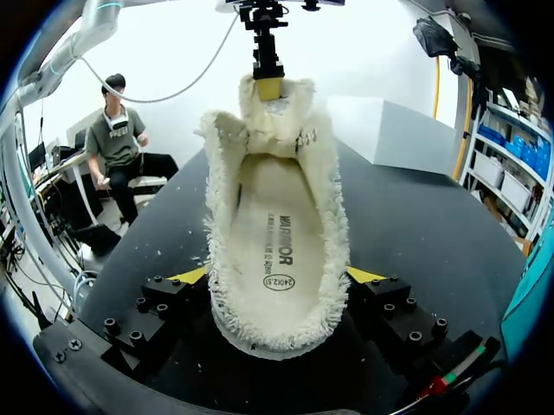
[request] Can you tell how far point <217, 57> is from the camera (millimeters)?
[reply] Approx. 1014 millimeters.
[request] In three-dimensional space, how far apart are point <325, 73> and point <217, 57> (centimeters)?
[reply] Approx. 85.0 centimeters.
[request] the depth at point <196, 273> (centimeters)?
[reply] Approx. 9.0 centimeters.
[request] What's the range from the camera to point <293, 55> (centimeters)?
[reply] Approx. 104.9 centimeters.
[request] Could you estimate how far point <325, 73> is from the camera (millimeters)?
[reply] Approx. 1134 millimeters.
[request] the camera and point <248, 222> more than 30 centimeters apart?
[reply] No.
